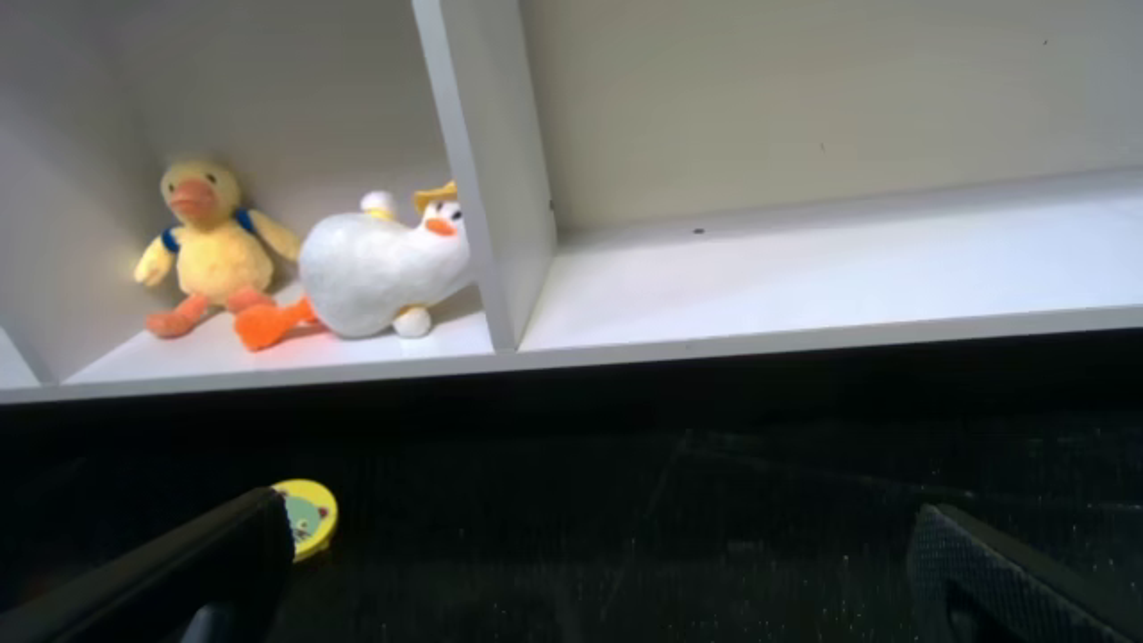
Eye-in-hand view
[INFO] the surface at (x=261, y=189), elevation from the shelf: 75 millimetres
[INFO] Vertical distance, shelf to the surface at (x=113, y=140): 131 millimetres
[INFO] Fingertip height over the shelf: 82 millimetres
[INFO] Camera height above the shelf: 154 millimetres
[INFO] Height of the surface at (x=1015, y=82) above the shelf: 71 millimetres
